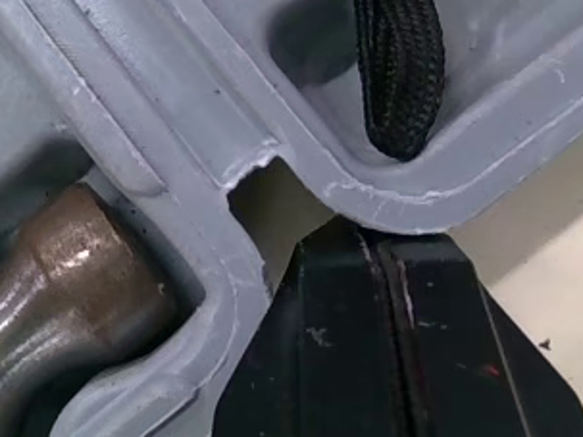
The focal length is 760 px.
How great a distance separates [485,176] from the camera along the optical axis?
8.3 cm

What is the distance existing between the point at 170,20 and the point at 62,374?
1.66 inches

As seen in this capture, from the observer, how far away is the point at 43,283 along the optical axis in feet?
0.28

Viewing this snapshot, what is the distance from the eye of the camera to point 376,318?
0.07 metres

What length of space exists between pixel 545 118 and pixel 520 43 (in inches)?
0.90

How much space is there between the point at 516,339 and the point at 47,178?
0.06 m

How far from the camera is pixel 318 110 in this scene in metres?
0.10

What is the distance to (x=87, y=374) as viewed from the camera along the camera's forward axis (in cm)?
8.6

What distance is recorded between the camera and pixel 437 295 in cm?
7.6

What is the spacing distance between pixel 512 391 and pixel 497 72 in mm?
53

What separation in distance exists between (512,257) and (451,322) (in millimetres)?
46

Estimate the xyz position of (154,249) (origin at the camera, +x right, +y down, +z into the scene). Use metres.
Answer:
(-0.016, 0.004, 0.088)

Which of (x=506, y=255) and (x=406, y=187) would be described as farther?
(x=506, y=255)

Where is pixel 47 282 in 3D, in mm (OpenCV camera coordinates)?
(-27, 7, 84)

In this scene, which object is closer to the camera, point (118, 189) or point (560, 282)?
point (118, 189)

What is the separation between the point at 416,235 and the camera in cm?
8.5

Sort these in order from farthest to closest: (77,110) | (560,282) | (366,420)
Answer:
(560,282)
(77,110)
(366,420)

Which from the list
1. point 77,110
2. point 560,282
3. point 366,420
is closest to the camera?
point 366,420

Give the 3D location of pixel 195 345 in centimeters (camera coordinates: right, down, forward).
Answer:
(-1.1, 1.4, 8.3)

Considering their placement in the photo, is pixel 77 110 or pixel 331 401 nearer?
pixel 331 401

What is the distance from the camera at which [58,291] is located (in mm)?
83

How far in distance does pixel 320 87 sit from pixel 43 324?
4.6cm

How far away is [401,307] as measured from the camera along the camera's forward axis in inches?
2.95
